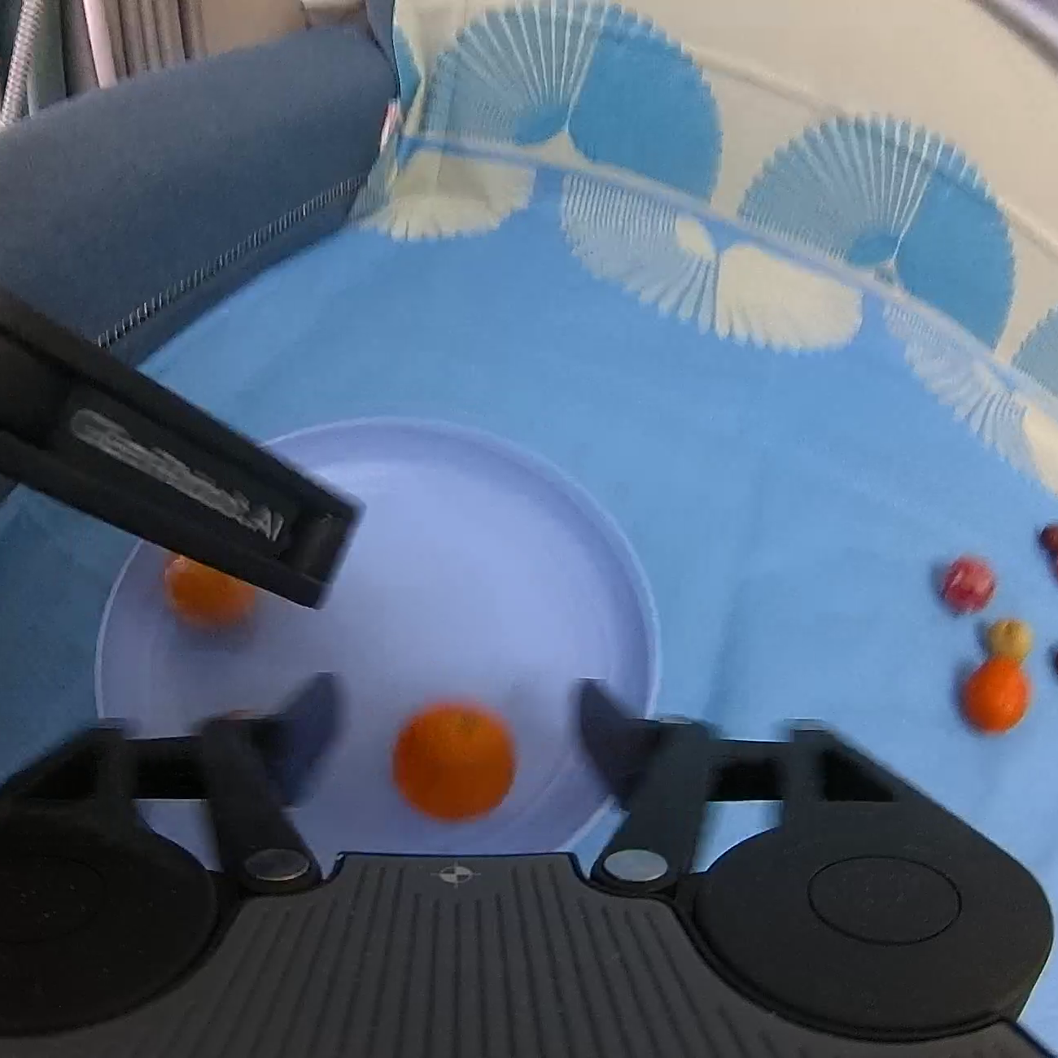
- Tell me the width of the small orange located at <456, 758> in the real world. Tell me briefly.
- Looks like 38 millimeters.
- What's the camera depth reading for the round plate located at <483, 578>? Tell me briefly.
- It's about 242 millimeters away.
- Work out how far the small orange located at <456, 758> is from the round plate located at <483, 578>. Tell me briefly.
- The distance is about 86 millimeters.
